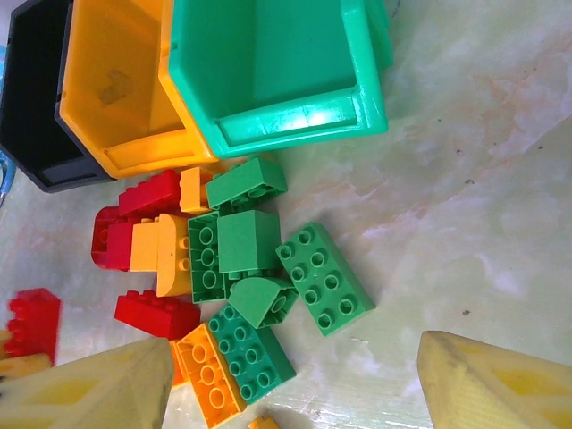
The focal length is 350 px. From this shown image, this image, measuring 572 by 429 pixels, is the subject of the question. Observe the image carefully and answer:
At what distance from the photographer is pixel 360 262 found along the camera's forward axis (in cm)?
22.0

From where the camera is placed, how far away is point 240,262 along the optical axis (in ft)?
0.742

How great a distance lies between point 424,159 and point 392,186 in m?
0.024

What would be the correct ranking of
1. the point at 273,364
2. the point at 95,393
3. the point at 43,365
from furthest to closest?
the point at 43,365, the point at 273,364, the point at 95,393

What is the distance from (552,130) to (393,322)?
0.133m

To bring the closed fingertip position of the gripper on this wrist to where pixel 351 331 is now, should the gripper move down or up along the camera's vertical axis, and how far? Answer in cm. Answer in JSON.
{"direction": "down", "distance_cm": 3.6}

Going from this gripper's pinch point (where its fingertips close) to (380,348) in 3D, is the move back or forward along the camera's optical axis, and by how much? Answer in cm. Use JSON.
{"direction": "forward", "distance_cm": 11.4}

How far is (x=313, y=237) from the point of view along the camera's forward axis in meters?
0.214

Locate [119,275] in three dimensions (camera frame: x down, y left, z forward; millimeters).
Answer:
(59, 164, 335)

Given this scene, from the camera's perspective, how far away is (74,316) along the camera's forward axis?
362mm

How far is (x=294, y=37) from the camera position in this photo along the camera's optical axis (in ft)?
0.869

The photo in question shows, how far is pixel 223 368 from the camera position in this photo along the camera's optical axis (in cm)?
23.2

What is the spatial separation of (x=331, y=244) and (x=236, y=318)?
0.082 m

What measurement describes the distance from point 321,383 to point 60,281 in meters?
0.322

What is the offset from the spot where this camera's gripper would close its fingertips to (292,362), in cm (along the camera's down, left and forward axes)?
(6.3, -0.1, 14.0)

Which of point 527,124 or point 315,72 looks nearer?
point 527,124

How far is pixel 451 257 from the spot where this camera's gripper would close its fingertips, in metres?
0.136

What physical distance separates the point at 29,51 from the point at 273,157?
0.296m

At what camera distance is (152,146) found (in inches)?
10.66

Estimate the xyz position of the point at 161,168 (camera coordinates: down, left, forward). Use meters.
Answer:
(-0.038, 0.103, 0.283)

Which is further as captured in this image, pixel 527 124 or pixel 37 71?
pixel 37 71

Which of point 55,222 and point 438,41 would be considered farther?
point 55,222

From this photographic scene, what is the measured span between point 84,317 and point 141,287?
0.302 feet

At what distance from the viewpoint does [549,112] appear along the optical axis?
0.592 ft

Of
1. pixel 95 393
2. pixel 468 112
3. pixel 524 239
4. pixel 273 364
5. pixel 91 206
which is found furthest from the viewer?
pixel 91 206

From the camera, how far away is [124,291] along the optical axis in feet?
1.076

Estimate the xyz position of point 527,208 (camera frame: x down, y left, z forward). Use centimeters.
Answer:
(-0.3, -12.5, 17.9)
